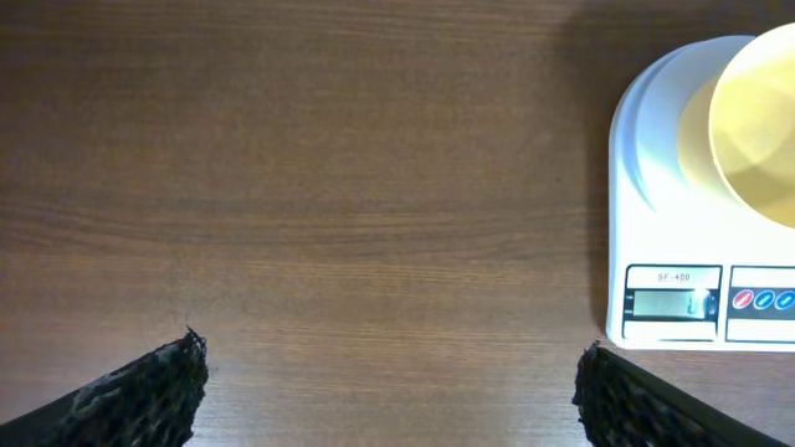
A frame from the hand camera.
1. how far do I still have to push forward to be even with the grey display located at (671, 302)
161 millimeters.
2. how far do I still have to push forward to be even with the round coloured buttons located at (760, 298)
161 millimeters.
3. Quick one: lateral offset from the jaws to the grey display located at (671, 302)?
That's 195 millimeters right.
4. Does the round coloured buttons located at (760, 298) lie left or right of the jaws?
Right, I think.
